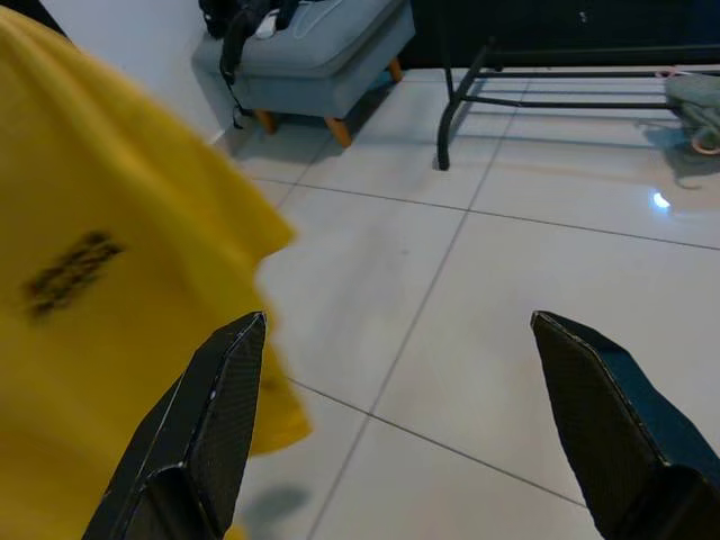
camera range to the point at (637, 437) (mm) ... 71
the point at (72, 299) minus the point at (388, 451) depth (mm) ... -551
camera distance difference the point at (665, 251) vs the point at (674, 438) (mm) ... 838
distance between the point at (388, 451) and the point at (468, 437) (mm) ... 151
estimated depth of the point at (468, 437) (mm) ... 835
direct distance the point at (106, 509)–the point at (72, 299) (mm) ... 288
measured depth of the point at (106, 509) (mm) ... 62
